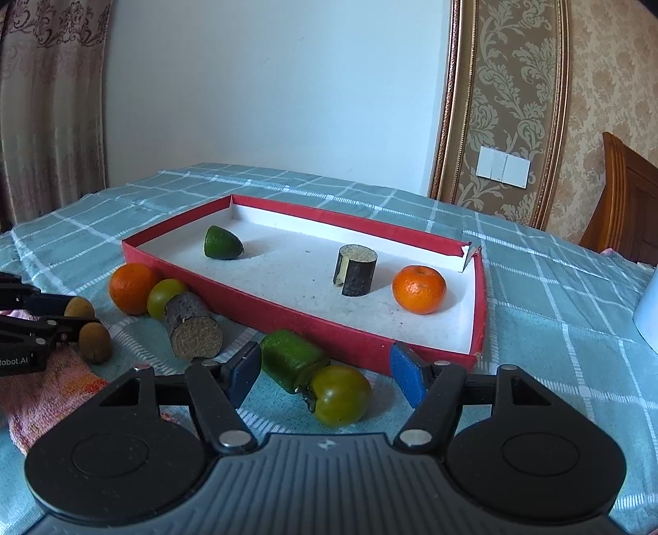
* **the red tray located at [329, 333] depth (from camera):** 18.3 centimeters
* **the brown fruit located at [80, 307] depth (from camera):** 17.4 centimeters
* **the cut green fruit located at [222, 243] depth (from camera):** 28.5 centimeters
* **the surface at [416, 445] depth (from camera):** 5.4 centimeters
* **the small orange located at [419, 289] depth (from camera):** 23.5 centimeters
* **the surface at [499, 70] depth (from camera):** 61.4 centimeters
